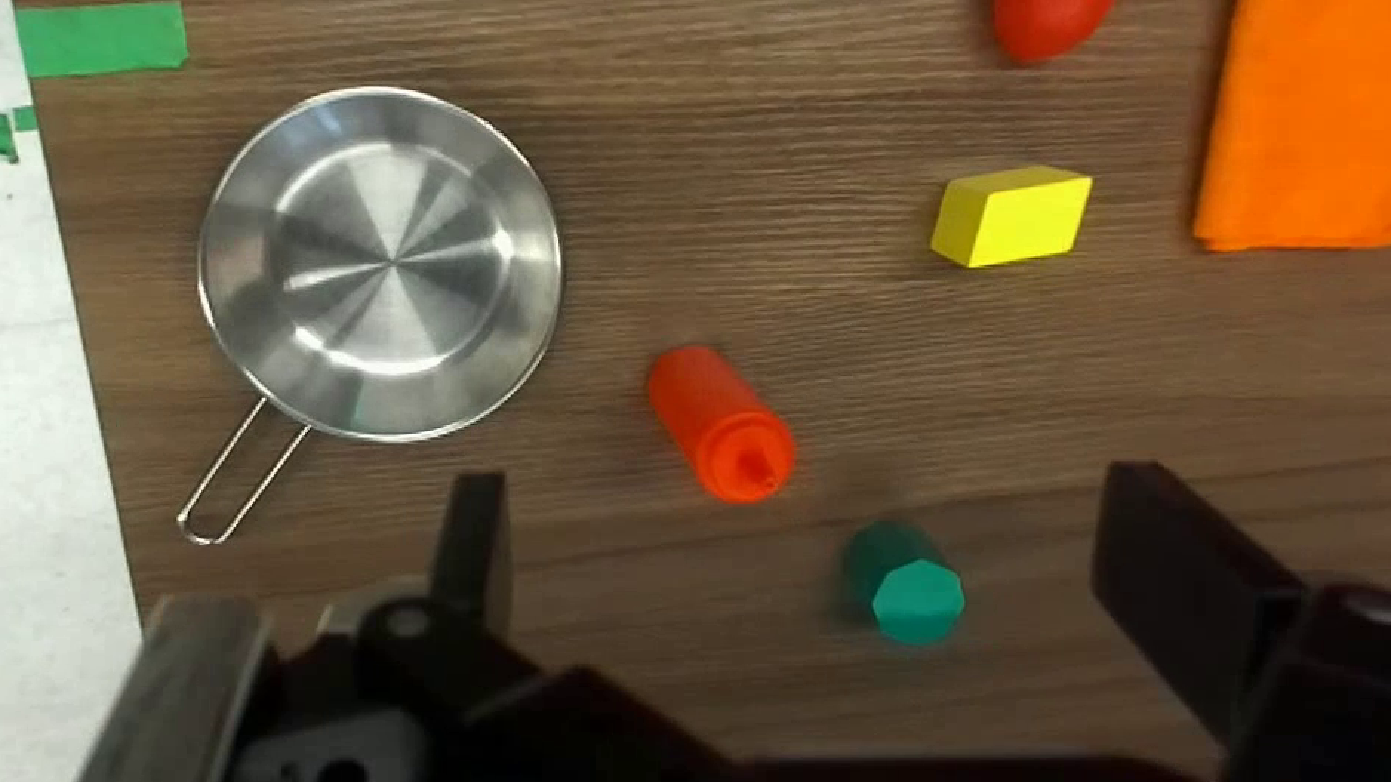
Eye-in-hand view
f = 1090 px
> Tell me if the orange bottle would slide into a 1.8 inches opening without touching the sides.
Yes.
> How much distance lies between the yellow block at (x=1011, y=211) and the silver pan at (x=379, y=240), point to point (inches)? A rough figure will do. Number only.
10
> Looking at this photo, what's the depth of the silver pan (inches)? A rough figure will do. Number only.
17
